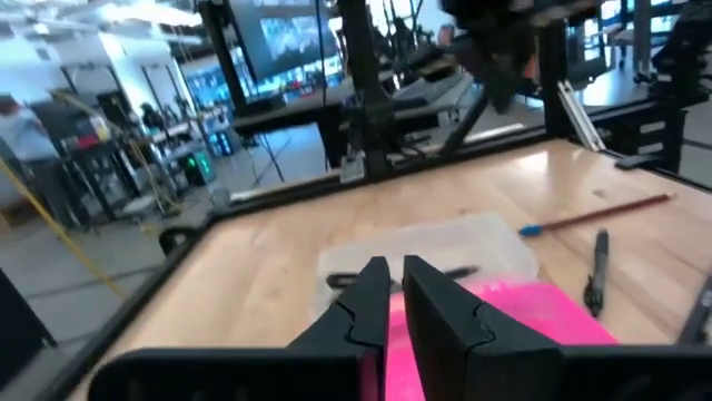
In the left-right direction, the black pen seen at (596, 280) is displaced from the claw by 20.7 centimeters right.
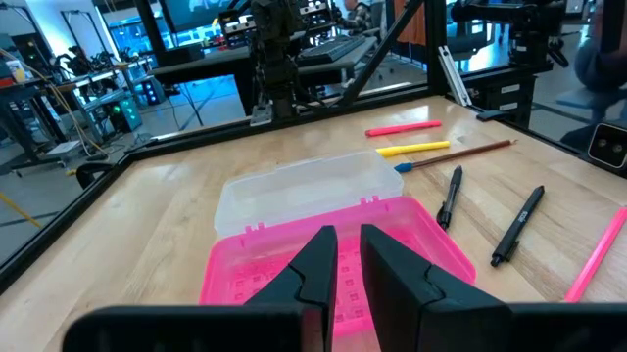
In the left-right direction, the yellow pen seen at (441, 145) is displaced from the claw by 18.8 centimeters right.
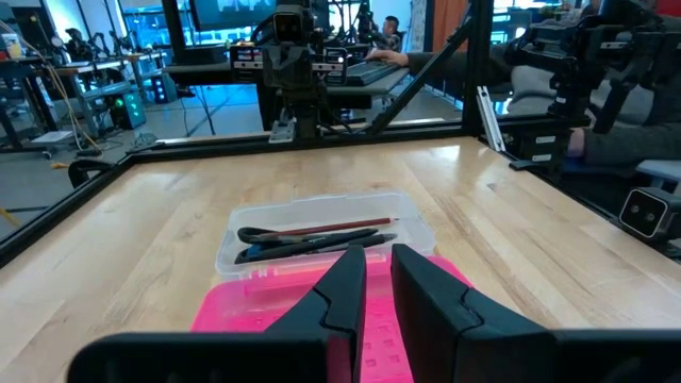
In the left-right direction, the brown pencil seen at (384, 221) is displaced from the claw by 4.0 centimeters right.
